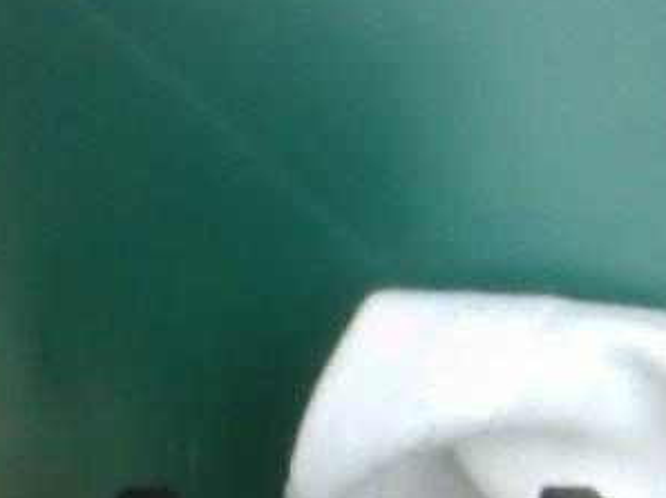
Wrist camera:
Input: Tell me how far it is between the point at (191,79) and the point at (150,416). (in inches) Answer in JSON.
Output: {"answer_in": 1.8}
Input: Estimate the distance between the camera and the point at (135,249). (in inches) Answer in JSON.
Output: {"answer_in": 5.7}
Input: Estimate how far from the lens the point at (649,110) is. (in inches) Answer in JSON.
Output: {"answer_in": 5.6}
